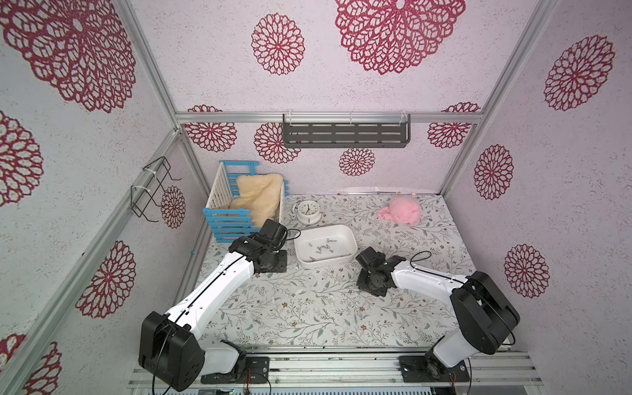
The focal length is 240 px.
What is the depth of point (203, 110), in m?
0.940
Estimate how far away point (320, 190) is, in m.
1.268
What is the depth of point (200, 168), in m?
1.131
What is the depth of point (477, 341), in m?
0.469
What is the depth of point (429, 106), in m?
0.940
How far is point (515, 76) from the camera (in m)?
0.819
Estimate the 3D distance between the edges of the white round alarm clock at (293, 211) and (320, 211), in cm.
12.4
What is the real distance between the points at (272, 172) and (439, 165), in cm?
78.8
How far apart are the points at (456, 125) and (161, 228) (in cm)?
122.5
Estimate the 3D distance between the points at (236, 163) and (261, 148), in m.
0.135
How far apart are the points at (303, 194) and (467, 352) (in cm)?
92.5
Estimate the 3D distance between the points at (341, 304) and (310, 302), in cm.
11.2
